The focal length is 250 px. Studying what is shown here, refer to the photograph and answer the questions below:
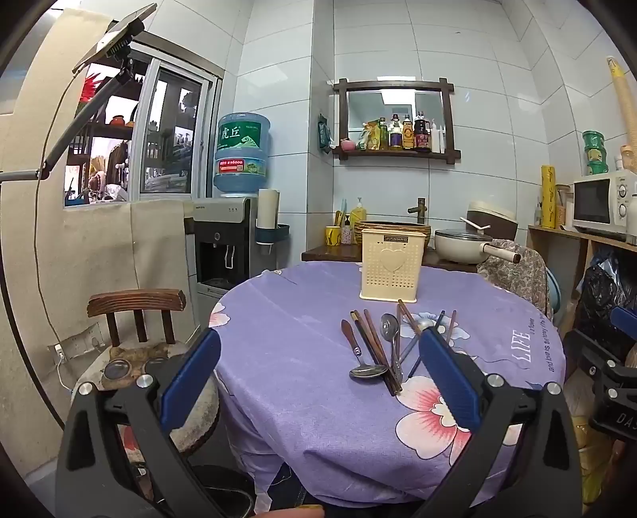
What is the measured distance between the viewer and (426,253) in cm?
115.7

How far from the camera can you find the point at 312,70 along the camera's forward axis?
3.383ft

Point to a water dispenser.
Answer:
[223,239]

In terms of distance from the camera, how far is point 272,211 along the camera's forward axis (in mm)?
996

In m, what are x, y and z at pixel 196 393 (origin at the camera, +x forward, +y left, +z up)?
(0.077, 0.048, -0.053)

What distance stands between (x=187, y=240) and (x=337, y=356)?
1.01 metres

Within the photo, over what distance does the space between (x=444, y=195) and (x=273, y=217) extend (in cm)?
98.7

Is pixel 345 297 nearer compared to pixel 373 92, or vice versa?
pixel 345 297

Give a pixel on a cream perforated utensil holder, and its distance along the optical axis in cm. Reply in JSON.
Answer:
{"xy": [389, 265], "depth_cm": 51.9}

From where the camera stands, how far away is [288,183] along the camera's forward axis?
3.839ft

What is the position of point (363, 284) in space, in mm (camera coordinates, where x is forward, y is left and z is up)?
(547, -102, -60)

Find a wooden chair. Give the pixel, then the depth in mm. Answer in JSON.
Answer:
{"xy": [137, 303], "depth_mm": 448}

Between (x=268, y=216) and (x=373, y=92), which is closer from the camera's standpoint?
(x=268, y=216)

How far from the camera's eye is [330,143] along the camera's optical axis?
3.962 ft

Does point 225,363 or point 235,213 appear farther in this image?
point 235,213

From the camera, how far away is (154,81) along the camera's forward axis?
0.69 meters

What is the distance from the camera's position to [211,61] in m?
0.94

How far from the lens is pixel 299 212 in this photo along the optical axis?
3.857 feet

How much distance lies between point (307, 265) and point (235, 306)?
35.8 centimetres

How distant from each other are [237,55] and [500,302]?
5.943 ft
